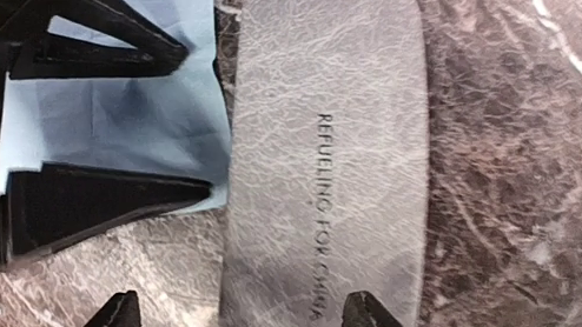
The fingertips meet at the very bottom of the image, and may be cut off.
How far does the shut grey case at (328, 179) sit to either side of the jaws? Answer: With respect to the gripper tips, the lateral displacement of the shut grey case at (328, 179) is 2.7 centimeters right.
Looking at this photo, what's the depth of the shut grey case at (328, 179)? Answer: The photo places the shut grey case at (328, 179) at a depth of 12.4 centimeters.
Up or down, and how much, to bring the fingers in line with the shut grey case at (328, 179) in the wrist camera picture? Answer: Measured in the wrist cam image, the shut grey case at (328, 179)'s vertical distance from the end effector's aim line is 1.4 centimeters up.
